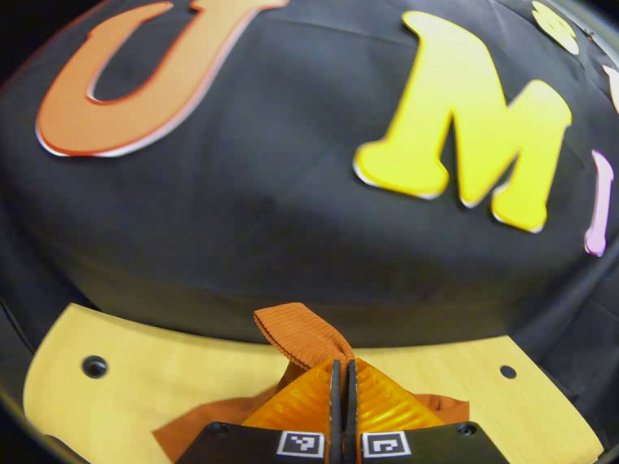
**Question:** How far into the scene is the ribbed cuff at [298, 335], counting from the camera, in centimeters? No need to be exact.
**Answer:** 16 centimeters.

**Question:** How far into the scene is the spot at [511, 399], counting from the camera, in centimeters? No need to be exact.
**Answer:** 32 centimeters.

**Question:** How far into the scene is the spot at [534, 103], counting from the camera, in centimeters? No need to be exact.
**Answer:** 26 centimeters.

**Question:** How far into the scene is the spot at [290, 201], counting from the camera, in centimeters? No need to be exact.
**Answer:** 30 centimeters.

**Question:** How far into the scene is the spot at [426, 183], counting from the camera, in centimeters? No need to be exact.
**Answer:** 30 centimeters.

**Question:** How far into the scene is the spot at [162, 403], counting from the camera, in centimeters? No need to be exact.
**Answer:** 26 centimeters.

